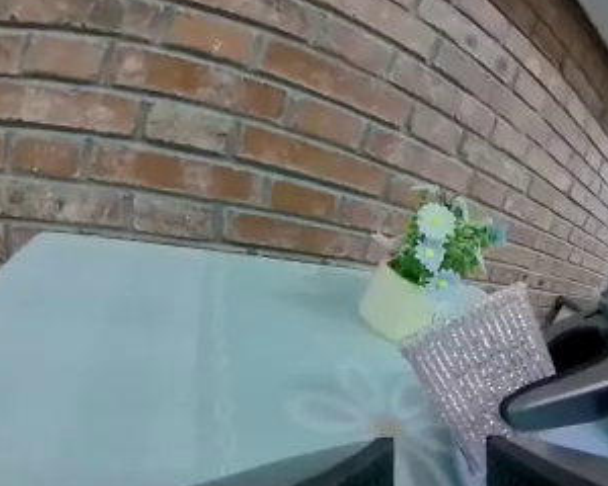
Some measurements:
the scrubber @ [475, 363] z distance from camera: 15.4 cm.
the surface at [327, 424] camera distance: 21.1 cm.
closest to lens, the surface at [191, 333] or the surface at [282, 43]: The surface at [191, 333].
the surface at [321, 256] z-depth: 52.8 cm.
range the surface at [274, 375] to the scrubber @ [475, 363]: 16.8 cm.
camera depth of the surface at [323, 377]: 26.1 cm.
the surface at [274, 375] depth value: 25.6 cm.
